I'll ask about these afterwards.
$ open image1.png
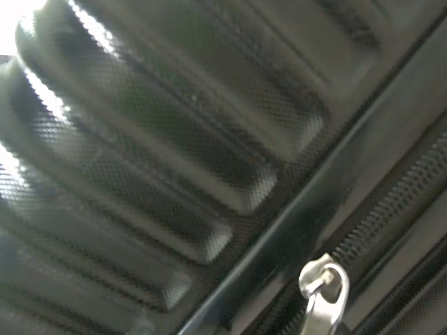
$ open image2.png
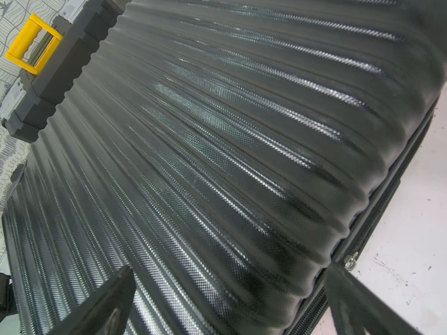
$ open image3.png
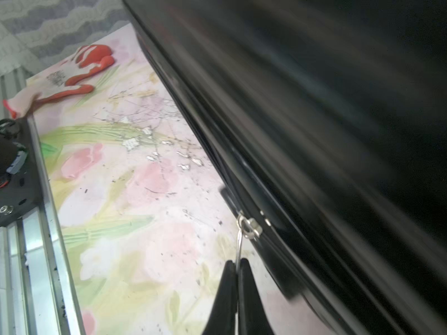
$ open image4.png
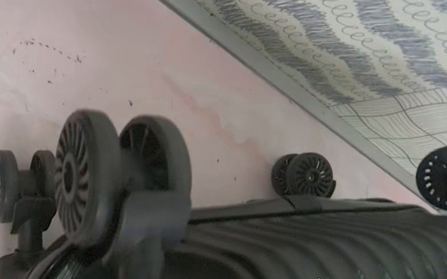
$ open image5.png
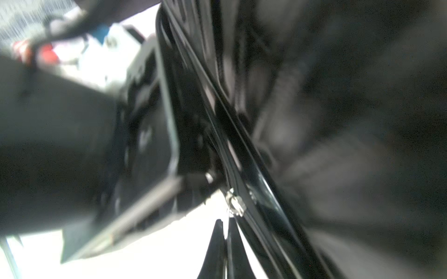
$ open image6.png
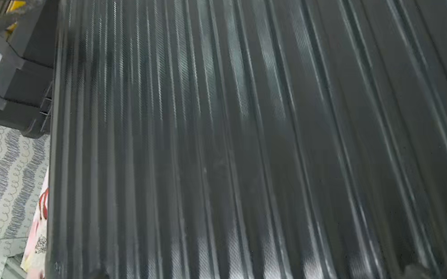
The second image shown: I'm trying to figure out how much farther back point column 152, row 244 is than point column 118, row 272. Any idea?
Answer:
5.3 cm behind.
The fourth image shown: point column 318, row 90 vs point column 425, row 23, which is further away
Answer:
Point column 318, row 90 is the farther one.
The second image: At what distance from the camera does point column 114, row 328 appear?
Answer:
Looks like 8.3 cm.
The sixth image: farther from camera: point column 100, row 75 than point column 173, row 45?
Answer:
Yes.
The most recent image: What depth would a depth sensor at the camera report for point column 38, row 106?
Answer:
The camera is 56.7 cm from point column 38, row 106.
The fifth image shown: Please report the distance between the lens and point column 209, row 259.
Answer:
About 6.4 cm.
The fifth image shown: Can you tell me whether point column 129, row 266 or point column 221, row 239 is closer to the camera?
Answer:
It's point column 221, row 239.
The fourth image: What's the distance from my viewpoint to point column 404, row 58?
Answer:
About 47.2 cm.
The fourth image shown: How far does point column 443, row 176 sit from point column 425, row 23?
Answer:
It's about 13.4 cm.
